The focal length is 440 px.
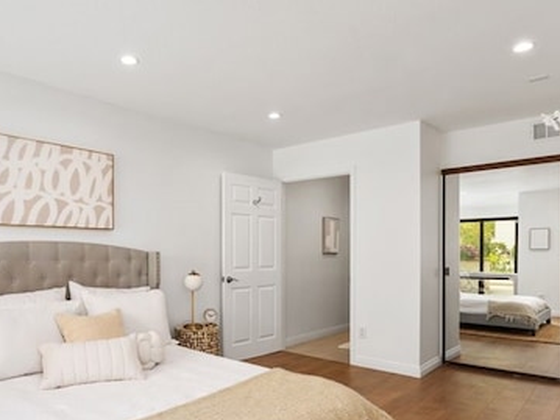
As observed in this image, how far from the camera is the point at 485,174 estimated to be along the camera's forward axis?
15.8ft

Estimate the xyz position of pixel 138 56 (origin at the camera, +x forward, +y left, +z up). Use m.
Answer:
(2.92, 0.95, 1.00)

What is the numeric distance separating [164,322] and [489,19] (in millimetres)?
2788

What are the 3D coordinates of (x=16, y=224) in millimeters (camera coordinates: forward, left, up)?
(2990, 1924, -103)

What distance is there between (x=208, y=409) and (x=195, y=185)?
2.93m

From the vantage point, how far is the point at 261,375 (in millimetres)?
2443

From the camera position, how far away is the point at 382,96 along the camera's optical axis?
3818 mm

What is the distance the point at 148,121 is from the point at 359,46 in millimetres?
2104

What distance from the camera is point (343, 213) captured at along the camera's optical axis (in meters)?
6.96

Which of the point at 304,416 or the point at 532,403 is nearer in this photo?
the point at 304,416

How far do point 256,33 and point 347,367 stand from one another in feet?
11.2

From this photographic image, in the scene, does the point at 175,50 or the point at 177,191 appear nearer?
the point at 175,50

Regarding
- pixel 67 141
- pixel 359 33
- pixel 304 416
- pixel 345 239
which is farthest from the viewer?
pixel 345 239

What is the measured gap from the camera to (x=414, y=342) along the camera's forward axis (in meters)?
4.34

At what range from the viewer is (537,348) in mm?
4784

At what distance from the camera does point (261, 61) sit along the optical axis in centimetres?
309

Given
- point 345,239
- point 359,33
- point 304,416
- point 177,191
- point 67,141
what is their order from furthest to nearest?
point 345,239 > point 177,191 > point 67,141 > point 359,33 > point 304,416

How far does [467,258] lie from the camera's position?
16.3 feet

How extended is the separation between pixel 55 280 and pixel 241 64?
208cm

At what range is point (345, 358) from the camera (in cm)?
498

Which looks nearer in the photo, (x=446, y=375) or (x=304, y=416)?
(x=304, y=416)

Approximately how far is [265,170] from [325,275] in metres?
1.93

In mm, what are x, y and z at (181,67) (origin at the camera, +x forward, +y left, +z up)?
(3120, 706, 982)
